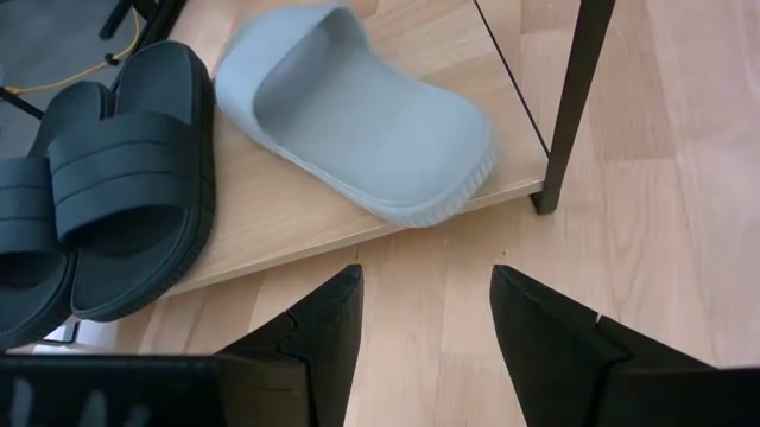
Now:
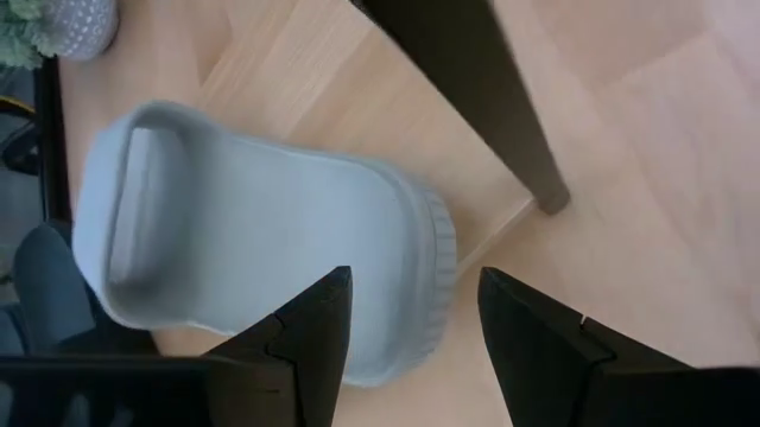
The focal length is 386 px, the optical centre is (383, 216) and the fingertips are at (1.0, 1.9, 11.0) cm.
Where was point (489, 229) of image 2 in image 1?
[503, 187]
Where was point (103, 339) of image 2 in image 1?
[191, 138]
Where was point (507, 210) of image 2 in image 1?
[522, 180]
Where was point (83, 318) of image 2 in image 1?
[181, 114]
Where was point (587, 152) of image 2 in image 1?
[577, 192]
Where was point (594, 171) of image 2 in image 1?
[576, 204]
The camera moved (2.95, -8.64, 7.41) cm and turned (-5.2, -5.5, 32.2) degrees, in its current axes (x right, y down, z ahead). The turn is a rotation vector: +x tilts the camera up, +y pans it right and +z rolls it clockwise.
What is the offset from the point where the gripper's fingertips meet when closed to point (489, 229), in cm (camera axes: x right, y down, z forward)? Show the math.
Match in image 1: (503, 187)
Lens distortion: small
Corrected for the turn = (503, 187) rotated by (5.2, 5.5, -32.2) degrees = (500, 78)
Disparity in y = 78 − 229 = -151 px
Pixels from centre = 78 − 216 = -138 px
Depth = (focal length × move down − pixels from centre × move ahead) / disparity = (386 × (-8.64) − (-138) × 7.41) / (-151) = (-3335.04 − (-1022.58)) / (-151) = -2312.46 / (-151) = 15.3 cm
Right of the camera = (x − centre x) × depth / focal length = (489 − 383) × 15.3 / 386 = 4.2 cm
Down from the camera = (y − centre y) × depth / focal length = (229 − 216) × 15.3 / 386 = 0.5 cm
From the fingertips = (right, down, depth) − fingertips = (4.2, 0.5, 15.3) − (1.0, 1.9, 11.0) = (3.2, -1.4, 4.3) cm
Between the fingers? no
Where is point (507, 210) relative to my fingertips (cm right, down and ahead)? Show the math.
Match in image 1: (522, 180)
Lens distortion: small
Corrected for the turn = (522, 180) rotated by (5.2, 5.5, -32.2) degrees = (513, 61)
Disparity in y = 61 − 210 = -149 px
Pixels from centre = 61 − 216 = -155 px
Depth = (focal length × move down − pixels from centre × move ahead) / disparity = (386 × (-8.64) − (-155) × 7.41) / (-149) = (-3335.04 − (-1148.55)) / (-149) = -2186.49 / (-149) = 14.7 cm
Right of the camera = (x − centre x) × depth / focal length = (507 − 383) × 14.7 / 386 = 4.7 cm
Down from the camera = (y − centre y) × depth / focal length = (210 − 216) × 14.7 / 386 = -0.2 cm
From the fingertips = (right, down, depth) − fingertips = (4.7, -0.2, 14.7) − (1.0, 1.9, 11.0) = (3.7, -2.1, 3.7) cm
Between the fingers? no
